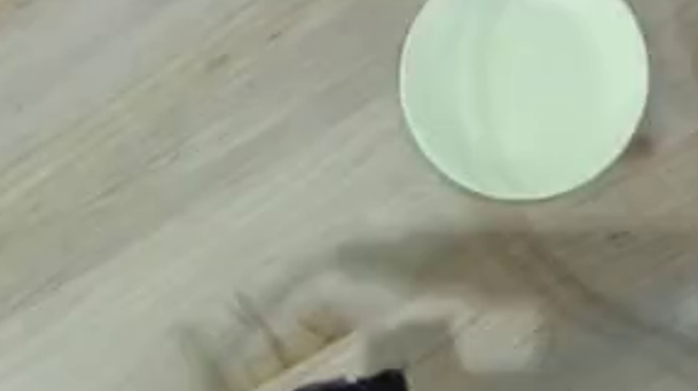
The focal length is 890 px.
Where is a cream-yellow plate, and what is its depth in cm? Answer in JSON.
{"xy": [524, 77], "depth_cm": 41.9}
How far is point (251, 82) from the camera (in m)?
0.433
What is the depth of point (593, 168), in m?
0.414
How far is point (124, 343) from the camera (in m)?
0.435
